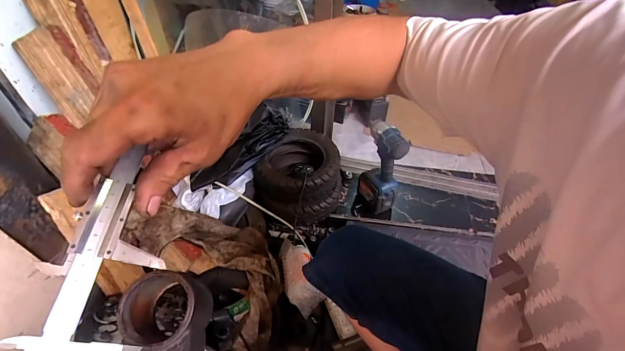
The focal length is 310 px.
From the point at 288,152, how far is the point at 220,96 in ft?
2.607

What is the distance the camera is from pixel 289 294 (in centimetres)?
77.0

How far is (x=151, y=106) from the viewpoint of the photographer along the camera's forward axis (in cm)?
19.1

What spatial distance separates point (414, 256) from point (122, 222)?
43.4 cm

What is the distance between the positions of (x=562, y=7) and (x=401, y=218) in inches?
30.87

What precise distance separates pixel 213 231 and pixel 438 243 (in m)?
0.651

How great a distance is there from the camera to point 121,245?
21.6 cm

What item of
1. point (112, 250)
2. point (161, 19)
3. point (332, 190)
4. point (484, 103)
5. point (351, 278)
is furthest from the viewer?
point (161, 19)

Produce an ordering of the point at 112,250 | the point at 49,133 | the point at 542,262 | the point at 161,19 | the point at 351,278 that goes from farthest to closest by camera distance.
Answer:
the point at 161,19 > the point at 49,133 > the point at 351,278 > the point at 542,262 > the point at 112,250

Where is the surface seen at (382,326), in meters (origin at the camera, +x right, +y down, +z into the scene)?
(0.108, 0.234, 0.485)

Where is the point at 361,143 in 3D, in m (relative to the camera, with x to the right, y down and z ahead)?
(0.192, -0.127, 1.236)

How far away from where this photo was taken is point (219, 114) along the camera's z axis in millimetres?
223

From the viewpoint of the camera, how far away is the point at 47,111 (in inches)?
30.93

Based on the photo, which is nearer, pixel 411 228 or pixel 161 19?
pixel 411 228

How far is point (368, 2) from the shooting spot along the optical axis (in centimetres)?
223.2

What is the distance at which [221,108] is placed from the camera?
22.4 centimetres

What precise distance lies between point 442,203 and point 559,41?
0.854m

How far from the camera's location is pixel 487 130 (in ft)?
1.030

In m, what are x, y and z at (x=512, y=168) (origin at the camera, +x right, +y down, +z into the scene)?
(0.175, -0.007, 0.275)

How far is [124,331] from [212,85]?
17.7 centimetres

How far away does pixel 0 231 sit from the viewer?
53.4 cm

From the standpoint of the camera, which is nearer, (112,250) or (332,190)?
(112,250)

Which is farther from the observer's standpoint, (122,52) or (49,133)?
(122,52)
